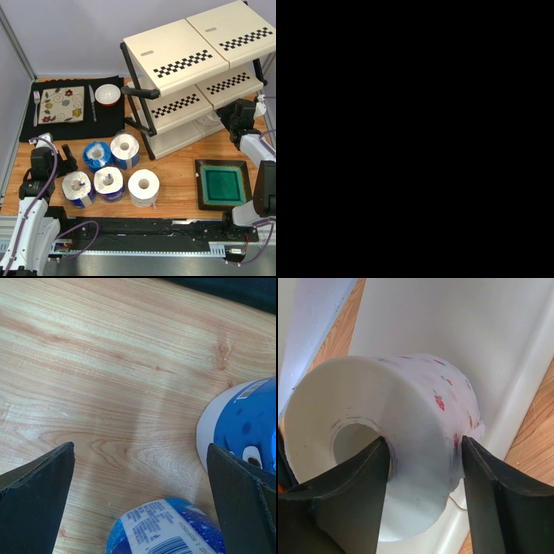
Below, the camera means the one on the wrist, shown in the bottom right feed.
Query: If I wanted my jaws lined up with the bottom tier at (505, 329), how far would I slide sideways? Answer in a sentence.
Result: The left-right offset of the bottom tier at (505, 329) with respect to the end effector is 7.0 centimetres right.
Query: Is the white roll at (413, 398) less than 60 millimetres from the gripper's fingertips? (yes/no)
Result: yes
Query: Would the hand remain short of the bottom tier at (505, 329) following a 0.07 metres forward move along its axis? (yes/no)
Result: yes
